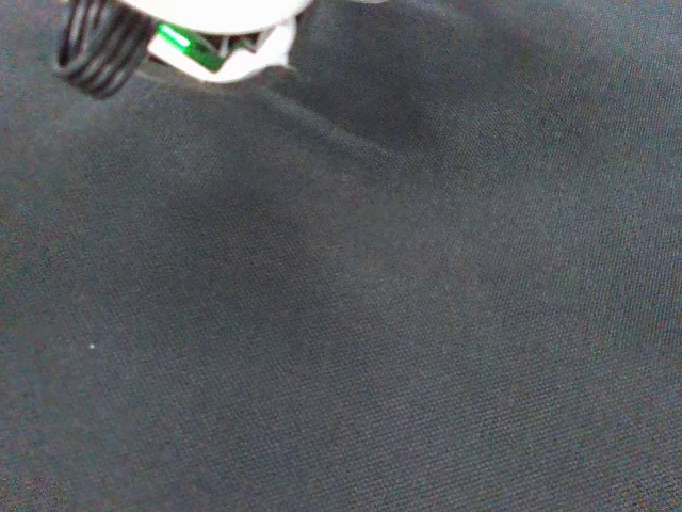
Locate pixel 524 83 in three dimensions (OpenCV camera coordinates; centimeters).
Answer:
(4.4, -4.2, 15.8)

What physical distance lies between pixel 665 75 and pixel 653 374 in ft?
0.252

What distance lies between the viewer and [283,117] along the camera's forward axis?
14.9 centimetres

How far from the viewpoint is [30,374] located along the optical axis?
0.402 ft

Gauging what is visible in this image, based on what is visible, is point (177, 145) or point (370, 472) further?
point (177, 145)

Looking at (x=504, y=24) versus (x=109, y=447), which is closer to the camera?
(x=109, y=447)

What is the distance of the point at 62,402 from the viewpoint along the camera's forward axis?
12.1 cm

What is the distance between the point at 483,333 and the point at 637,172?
5.5 centimetres

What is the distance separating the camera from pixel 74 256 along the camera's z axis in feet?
0.434

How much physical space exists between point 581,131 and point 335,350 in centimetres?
7.9

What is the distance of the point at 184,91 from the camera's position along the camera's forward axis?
0.491 feet

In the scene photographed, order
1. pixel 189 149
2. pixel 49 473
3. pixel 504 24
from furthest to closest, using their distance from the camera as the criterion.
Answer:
1. pixel 504 24
2. pixel 189 149
3. pixel 49 473

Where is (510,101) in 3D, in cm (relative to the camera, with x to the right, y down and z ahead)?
(4.0, -3.7, 15.6)

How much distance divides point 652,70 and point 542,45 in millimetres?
28

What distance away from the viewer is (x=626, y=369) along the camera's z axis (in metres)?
0.132

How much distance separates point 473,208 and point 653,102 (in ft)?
0.181

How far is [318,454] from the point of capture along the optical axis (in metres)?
0.121

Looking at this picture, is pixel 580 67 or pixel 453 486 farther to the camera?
pixel 580 67

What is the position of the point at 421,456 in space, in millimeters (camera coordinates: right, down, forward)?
(14, 37, 122)

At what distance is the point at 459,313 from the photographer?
13.4cm

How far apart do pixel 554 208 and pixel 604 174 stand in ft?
0.052

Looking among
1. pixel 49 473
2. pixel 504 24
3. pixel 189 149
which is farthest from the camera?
pixel 504 24

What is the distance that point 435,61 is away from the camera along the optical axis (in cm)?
15.9
